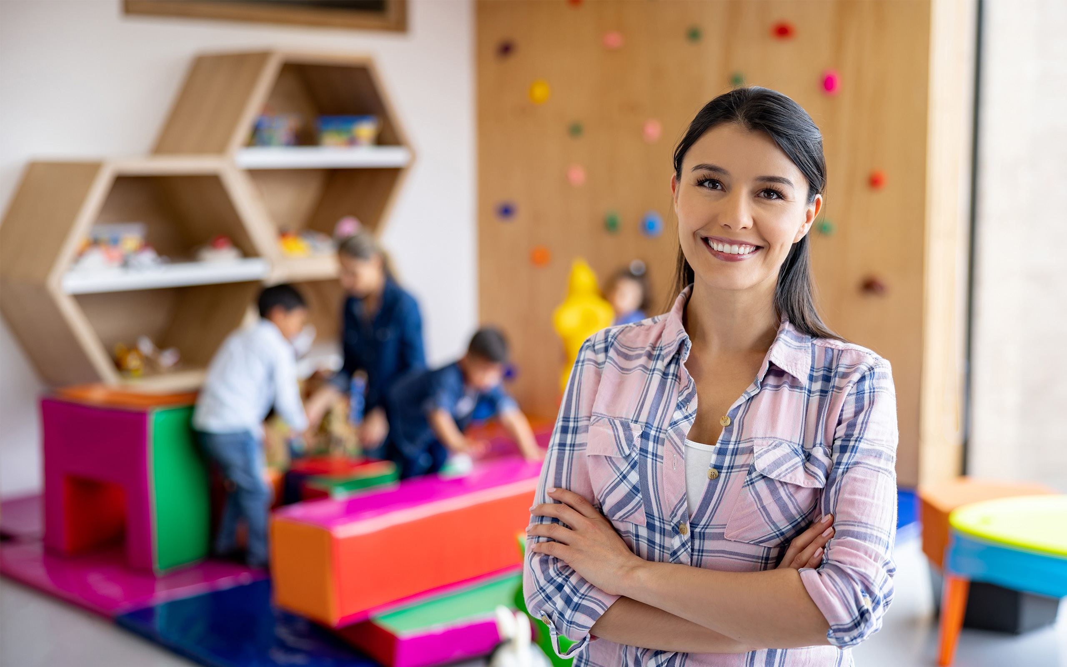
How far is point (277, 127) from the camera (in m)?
4.770
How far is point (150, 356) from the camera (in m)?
4.469
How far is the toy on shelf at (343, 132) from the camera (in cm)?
499.2
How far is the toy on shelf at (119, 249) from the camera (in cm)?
422.7
